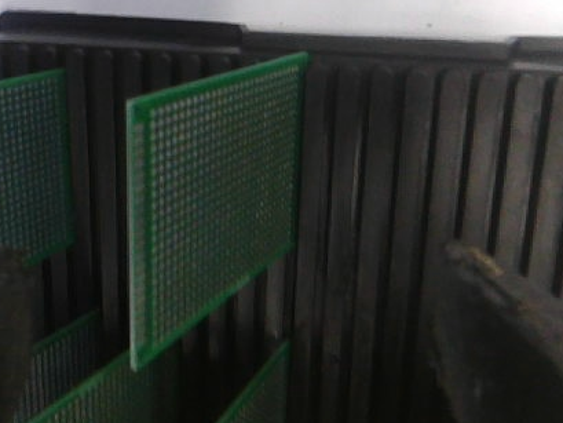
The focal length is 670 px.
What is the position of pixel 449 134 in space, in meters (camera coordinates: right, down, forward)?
(0.047, -0.022, 0.195)

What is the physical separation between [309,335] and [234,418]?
0.040 meters

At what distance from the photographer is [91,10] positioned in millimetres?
234

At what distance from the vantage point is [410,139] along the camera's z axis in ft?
0.648

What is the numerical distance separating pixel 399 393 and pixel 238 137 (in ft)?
0.344

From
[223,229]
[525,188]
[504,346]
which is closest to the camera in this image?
[504,346]

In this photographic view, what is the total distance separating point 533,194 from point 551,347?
0.119 meters

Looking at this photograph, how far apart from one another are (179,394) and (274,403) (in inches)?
1.38

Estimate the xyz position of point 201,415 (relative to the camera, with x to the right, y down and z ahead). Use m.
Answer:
(-0.027, 0.068, 0.237)

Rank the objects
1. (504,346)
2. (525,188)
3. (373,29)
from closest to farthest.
(504,346) < (525,188) < (373,29)

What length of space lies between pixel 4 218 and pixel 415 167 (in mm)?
121

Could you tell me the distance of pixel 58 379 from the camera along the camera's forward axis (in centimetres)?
21.9

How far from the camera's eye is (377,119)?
197mm

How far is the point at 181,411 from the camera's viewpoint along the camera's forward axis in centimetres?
23.7

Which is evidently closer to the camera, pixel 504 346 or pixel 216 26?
pixel 504 346

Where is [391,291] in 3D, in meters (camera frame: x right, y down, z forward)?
(0.033, 0.024, 0.214)

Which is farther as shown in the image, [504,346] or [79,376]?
[79,376]

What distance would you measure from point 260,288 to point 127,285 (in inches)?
1.79

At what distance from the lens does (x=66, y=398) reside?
0.617 feet

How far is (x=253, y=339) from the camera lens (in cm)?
22.8

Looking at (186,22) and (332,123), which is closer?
(332,123)

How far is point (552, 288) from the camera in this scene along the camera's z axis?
209 mm

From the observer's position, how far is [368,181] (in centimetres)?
20.4
